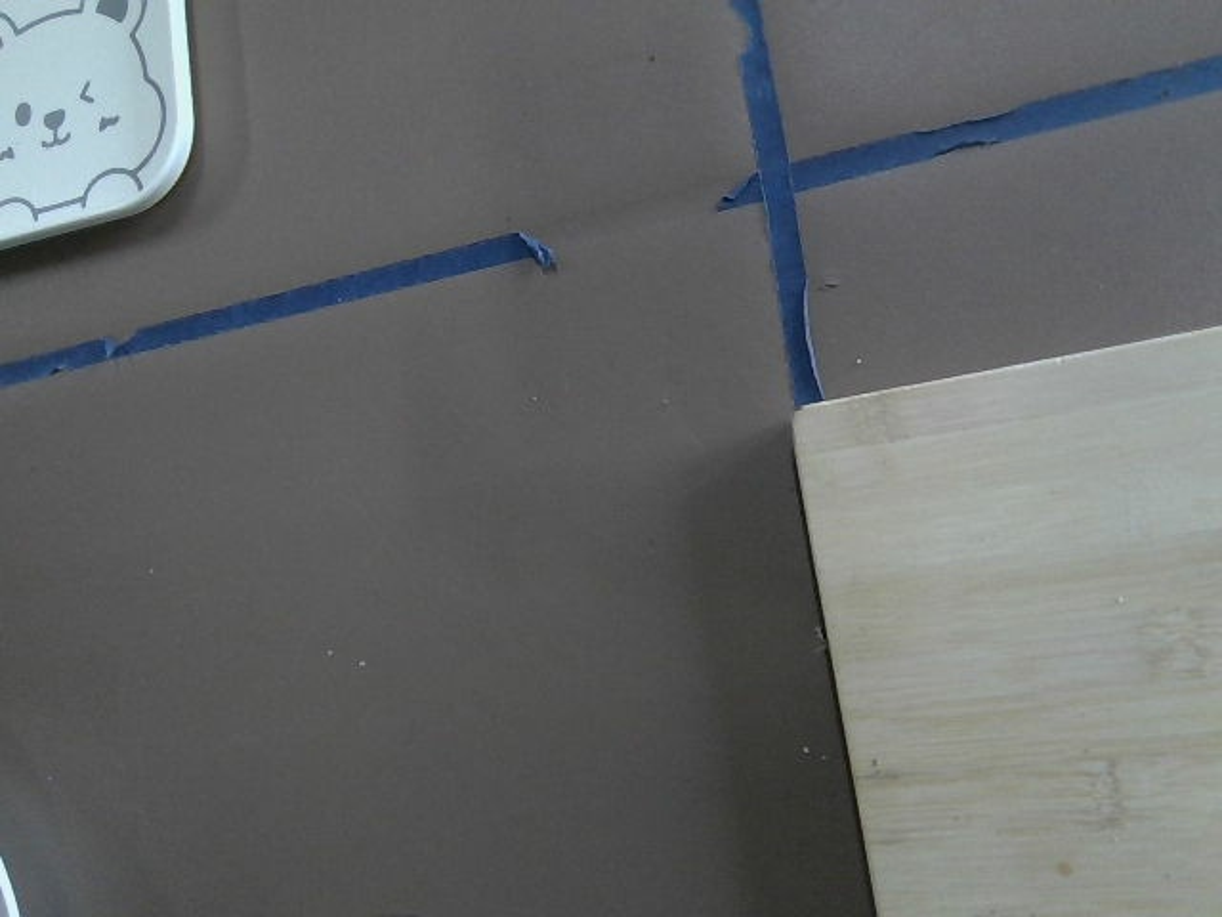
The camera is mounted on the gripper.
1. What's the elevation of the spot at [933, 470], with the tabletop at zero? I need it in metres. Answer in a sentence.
The spot at [933, 470] is 0.017 m above the tabletop.
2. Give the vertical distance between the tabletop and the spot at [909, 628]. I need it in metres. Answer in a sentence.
Relative to the tabletop, the height of the spot at [909, 628] is 0.018 m.
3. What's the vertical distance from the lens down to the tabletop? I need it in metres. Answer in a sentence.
The lens's height over the tabletop is 0.288 m.
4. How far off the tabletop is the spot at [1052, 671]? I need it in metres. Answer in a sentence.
Measured up from the tabletop, the spot at [1052, 671] is at 0.018 m.
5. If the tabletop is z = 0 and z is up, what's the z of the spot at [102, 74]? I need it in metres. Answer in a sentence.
Measured up from the tabletop, the spot at [102, 74] is at 0.000 m.
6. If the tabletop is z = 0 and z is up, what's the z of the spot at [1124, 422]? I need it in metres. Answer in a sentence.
Relative to the tabletop, the height of the spot at [1124, 422] is 0.016 m.
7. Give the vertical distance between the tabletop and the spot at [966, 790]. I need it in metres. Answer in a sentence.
Measured up from the tabletop, the spot at [966, 790] is at 0.018 m.
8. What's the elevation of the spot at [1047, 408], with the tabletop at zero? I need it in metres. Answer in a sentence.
Relative to the tabletop, the height of the spot at [1047, 408] is 0.016 m.
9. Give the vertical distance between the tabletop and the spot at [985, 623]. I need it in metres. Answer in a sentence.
Measured up from the tabletop, the spot at [985, 623] is at 0.018 m.
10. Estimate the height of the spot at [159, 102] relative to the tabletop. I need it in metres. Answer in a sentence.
The spot at [159, 102] is 0.000 m above the tabletop.
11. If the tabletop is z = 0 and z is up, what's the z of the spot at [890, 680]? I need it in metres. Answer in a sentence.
Relative to the tabletop, the height of the spot at [890, 680] is 0.018 m.
